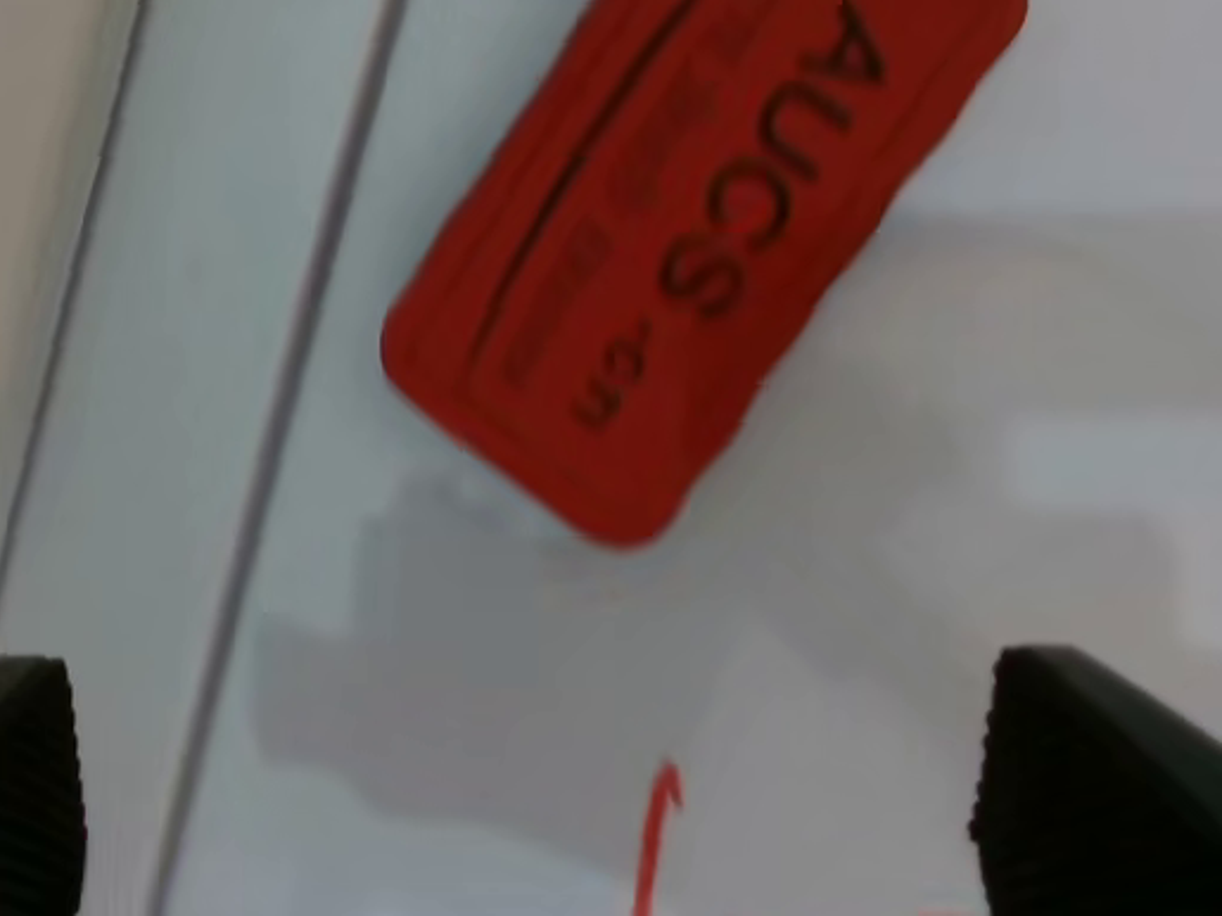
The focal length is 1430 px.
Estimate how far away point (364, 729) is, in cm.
25.0
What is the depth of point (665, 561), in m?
0.242
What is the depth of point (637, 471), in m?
0.222
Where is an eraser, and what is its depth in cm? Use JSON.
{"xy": [713, 169], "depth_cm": 21.6}
